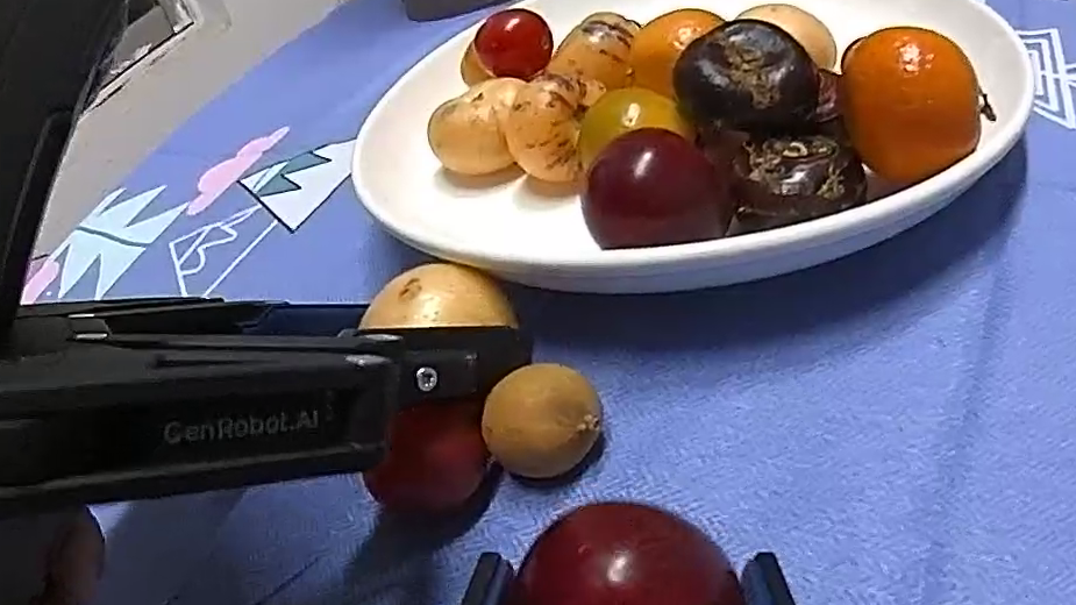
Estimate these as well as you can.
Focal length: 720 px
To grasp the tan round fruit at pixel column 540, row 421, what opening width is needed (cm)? 2.8cm
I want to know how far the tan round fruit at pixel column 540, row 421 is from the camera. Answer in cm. 16.2cm
